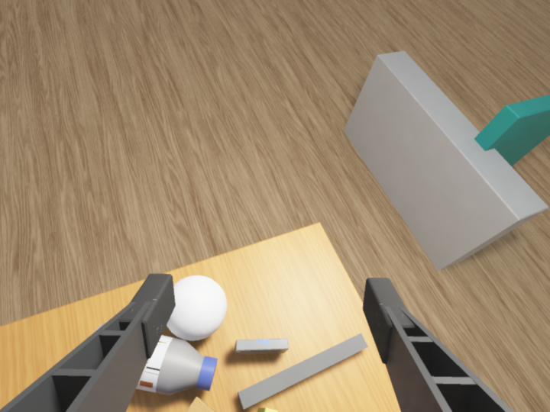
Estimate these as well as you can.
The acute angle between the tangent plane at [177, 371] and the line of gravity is 61 deg.
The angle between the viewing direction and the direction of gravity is 32 deg.
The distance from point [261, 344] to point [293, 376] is 49mm.
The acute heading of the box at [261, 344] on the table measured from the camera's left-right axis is 3 deg.
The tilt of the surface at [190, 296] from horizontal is 7 deg.
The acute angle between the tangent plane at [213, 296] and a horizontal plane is 38 deg.
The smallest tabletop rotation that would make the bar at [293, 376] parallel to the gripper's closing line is 25 deg.
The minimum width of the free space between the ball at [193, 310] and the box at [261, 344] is 22mm.
